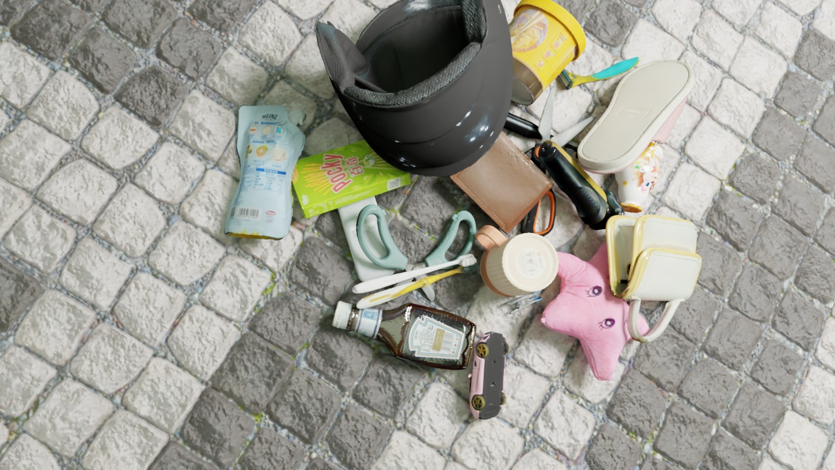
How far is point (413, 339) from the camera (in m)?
0.807
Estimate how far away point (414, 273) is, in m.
0.819
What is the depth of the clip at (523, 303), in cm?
86.8
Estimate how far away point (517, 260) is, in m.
0.790
